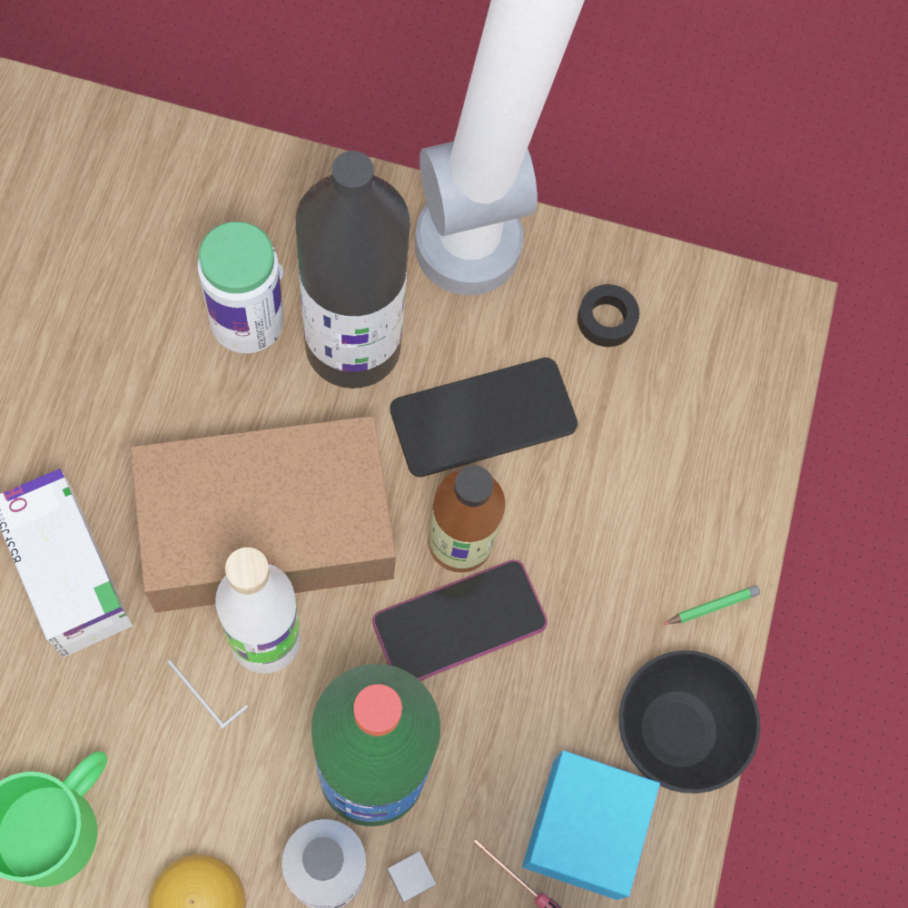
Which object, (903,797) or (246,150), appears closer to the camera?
(246,150)

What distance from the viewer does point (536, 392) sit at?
4.380ft

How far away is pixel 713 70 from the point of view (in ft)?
8.489

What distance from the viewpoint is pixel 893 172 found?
2.541m

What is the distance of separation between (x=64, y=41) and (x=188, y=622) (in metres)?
1.591

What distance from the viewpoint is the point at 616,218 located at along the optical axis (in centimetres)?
247.7

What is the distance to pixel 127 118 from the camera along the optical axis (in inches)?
55.58

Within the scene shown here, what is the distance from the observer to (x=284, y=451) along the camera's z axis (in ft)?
4.040

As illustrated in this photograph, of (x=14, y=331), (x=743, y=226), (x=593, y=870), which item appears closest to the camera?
(x=593, y=870)

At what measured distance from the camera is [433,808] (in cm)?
121.4

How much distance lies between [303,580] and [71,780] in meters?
0.243

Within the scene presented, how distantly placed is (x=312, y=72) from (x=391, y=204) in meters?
1.517

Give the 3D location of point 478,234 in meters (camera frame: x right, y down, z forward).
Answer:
(0.022, -0.194, 1.301)

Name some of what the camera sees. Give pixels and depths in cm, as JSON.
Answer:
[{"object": "bottle", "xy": [258, 612], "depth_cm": 108.7}]

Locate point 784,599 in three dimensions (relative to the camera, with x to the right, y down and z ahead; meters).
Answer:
(0.511, 0.225, 2.273)

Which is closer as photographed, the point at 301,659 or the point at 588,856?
the point at 588,856

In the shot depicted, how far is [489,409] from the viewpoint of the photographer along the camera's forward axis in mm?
1326

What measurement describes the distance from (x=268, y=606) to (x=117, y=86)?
165.1 centimetres
